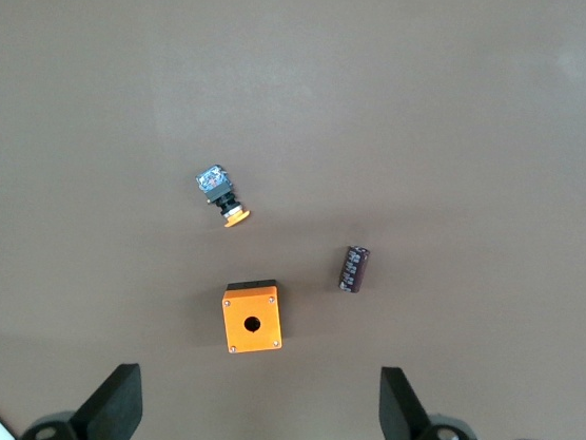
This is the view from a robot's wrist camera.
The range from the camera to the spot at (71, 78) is 52.9 centimeters.
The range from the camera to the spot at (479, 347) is 62.6 centimeters.
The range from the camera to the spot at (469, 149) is 57.0 centimeters.
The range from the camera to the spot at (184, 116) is 54.4 centimeters.
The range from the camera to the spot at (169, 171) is 55.6 centimeters.
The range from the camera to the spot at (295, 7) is 52.6 centimeters.
